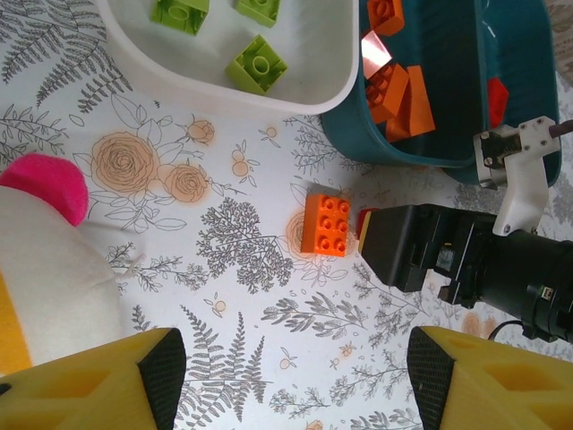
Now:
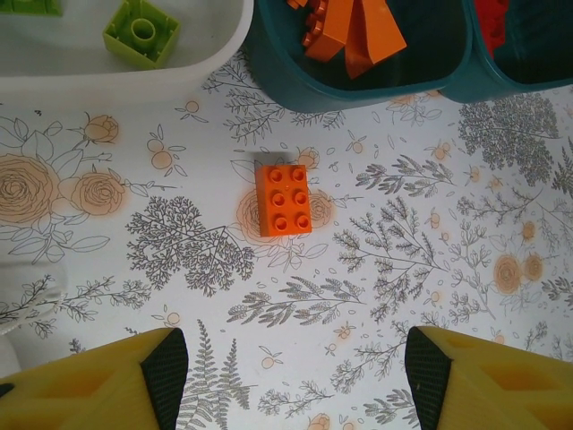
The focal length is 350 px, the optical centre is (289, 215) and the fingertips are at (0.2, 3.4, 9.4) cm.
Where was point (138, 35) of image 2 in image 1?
[256, 68]
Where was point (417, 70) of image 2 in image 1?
[436, 149]
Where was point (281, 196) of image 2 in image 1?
[329, 221]
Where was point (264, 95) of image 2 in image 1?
[324, 137]
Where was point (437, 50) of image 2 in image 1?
[455, 138]
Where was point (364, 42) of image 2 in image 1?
[407, 118]
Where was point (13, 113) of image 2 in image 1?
[139, 100]
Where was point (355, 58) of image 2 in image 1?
[395, 129]
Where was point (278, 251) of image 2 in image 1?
[311, 267]
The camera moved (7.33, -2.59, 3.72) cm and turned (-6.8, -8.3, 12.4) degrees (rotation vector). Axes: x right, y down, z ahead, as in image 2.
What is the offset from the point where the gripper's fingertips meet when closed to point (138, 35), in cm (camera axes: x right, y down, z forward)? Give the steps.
Same point in image 1: (256, 68)
Lens distortion: small
Corrected for the turn = (256, 68) rotated by (6.8, 8.3, -12.4) degrees = (269, 24)
Parallax in x = 269 - 138 = 131 px
Pixels from centre = 269 - 289 = -20 px
Depth = (focal length * move right - pixels from centre * move ahead) / parallax = (350 * 7.33 - (-20) * 3.72) / 131 = (2565.5 - (-74.4)) / 131 = 2639.9 / 131 = 20.2 cm
Right of the camera = (x - centre x) * depth / focal length = (138 - 289) * 20.2 / 350 = -8.7 cm
Down from the camera = (y - centre y) * depth / focal length = (35 - 215) * 20.2 / 350 = -10.4 cm
Offset = (right, down, depth) - fingertips = (-8.7, -10.4, 20.2) - (0.2, 3.4, 9.4) = (-8.9, -13.8, 10.8) cm
Between the fingers? no
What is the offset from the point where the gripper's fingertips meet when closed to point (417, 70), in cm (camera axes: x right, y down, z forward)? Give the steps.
Same point in image 1: (436, 149)
Lens distortion: small
Corrected for the turn = (436, 149) rotated by (6.8, 8.3, -12.4) degrees = (482, 58)
Parallax in x = 482 - 417 = 65 px
Pixels from centre = 482 - 289 = 193 px
Depth = (focal length * move right - pixels from centre * move ahead) / parallax = (350 * 7.33 - 193 * 3.72) / 65 = (2565.5 - 717.96) / 65 = 1847.54 / 65 = 28.4 cm
Right of the camera = (x - centre x) * depth / focal length = (417 - 289) * 28.4 / 350 = 10.4 cm
Down from the camera = (y - centre y) * depth / focal length = (70 - 215) * 28.4 / 350 = -11.8 cm
Offset = (right, down, depth) - fingertips = (10.4, -11.8, 28.4) - (0.2, 3.4, 9.4) = (10.2, -15.2, 19.0) cm
Between the fingers? no
